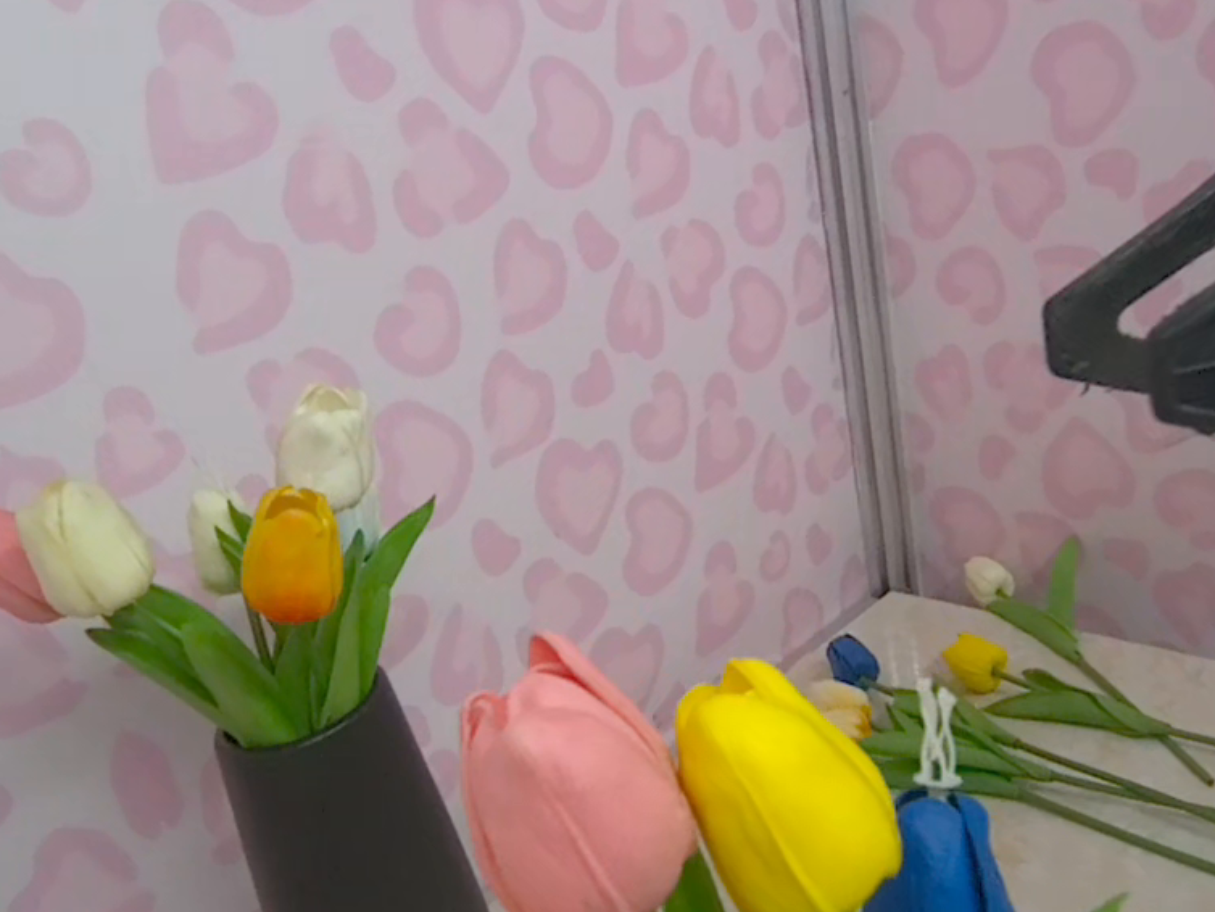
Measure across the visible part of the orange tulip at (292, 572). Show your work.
Real size ≈ 4.2 cm
Edge pixels: (292, 489), (292, 624)
Size in pixels = 624 - 489 = 135 px
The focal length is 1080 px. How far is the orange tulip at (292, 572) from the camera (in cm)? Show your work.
Distance = focal length * real size / size in pixels = 1080 * 4.2 / 135 = 33.6 cm
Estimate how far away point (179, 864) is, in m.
0.558
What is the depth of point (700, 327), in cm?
77.3
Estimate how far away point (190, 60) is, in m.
0.520
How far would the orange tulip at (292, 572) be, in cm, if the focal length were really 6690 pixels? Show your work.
Distance = focal length * real size / size in pixels = 6690 * 4.2 / 135 = 208.1 cm
